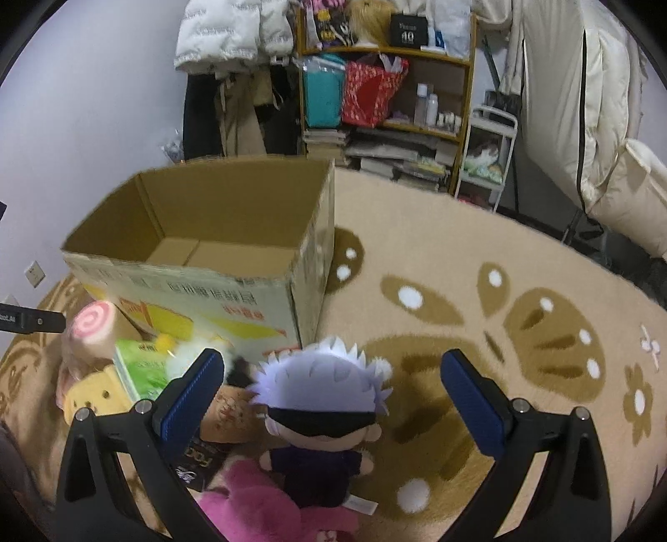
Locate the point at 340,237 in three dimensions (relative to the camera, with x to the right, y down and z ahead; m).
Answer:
(0.010, -0.047, 0.310)

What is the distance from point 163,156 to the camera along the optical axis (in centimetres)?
95.4

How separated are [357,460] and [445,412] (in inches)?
3.16

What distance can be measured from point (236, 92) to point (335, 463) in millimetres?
1206

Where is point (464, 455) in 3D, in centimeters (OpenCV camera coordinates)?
(9.9, 13.4, 13.9)

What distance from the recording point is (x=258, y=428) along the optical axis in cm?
15.6

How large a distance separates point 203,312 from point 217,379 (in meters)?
0.060

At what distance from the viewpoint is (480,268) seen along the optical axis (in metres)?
0.279

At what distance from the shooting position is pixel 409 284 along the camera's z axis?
259mm

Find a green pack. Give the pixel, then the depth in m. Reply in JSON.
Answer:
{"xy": [141, 367], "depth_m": 0.139}

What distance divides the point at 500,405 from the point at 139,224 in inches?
14.36

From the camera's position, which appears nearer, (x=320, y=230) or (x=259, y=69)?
(x=320, y=230)

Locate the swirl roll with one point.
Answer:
(89, 329)

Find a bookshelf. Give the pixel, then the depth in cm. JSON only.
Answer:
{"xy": [415, 129], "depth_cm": 84.9}

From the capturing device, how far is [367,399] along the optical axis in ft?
0.455

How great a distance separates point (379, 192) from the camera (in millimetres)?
413

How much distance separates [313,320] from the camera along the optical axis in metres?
0.190

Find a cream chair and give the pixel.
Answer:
[604,124]

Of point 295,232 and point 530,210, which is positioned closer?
point 295,232

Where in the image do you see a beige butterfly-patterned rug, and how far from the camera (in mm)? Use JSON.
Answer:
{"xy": [500, 313], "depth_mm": 229}

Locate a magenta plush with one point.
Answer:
(267, 504)

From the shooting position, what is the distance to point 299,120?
3.467ft

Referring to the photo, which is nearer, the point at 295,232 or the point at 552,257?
the point at 295,232
